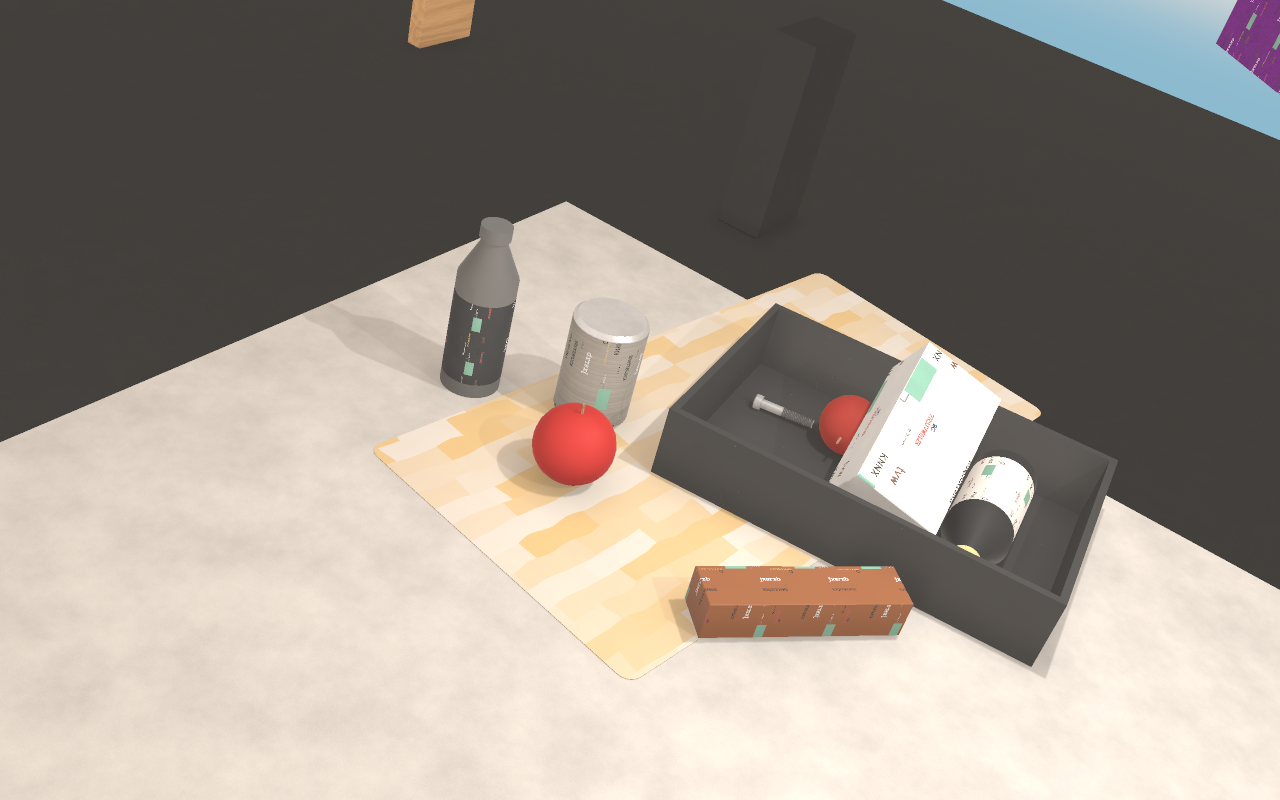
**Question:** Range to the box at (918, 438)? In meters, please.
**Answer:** 1.16

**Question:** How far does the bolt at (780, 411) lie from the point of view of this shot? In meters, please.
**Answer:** 1.32

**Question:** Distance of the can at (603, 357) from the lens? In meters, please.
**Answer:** 1.19

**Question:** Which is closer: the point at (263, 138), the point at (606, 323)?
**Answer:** point at (606, 323)

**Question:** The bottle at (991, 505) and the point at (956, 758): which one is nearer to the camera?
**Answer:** point at (956, 758)

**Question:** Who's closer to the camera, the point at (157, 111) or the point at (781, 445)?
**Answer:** point at (781, 445)

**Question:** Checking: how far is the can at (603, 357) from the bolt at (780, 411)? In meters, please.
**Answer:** 0.23

